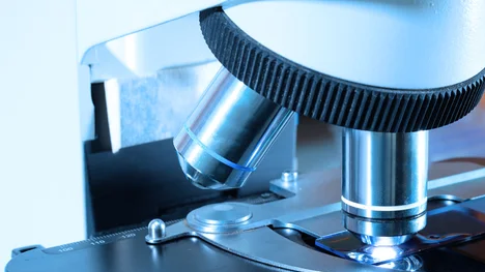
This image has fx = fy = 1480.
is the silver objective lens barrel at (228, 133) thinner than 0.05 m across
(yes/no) yes
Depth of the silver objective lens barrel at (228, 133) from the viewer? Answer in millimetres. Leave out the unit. 426
